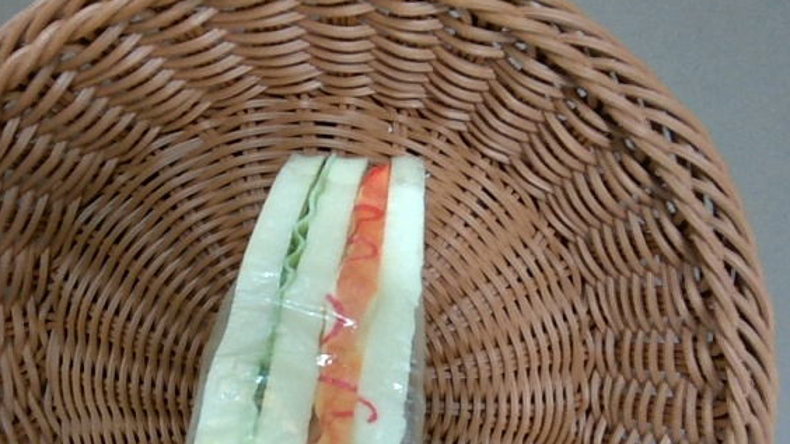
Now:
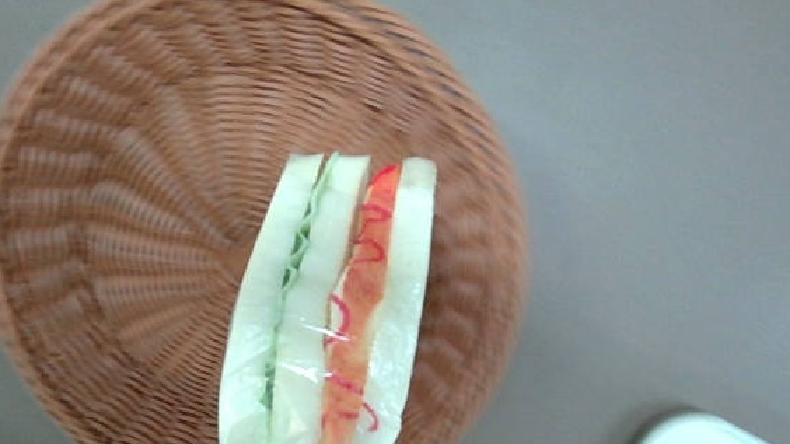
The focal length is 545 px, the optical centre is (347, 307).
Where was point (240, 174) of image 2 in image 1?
hidden
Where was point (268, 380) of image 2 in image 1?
moved
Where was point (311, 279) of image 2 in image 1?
moved
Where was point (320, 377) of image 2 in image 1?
moved
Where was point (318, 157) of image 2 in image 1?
moved
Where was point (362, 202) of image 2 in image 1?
moved
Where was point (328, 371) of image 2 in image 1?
moved
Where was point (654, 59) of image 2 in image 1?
out of view
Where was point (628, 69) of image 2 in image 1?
out of view
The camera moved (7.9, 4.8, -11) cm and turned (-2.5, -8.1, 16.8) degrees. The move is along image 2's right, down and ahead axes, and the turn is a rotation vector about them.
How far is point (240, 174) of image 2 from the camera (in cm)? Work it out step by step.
In image 1: hidden, so can't triangulate
Estimated depth ≈ 31.5 cm
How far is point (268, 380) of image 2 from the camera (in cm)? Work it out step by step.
In image 1: it moved, so can't triangulate
Estimated depth ≈ 13.1 cm
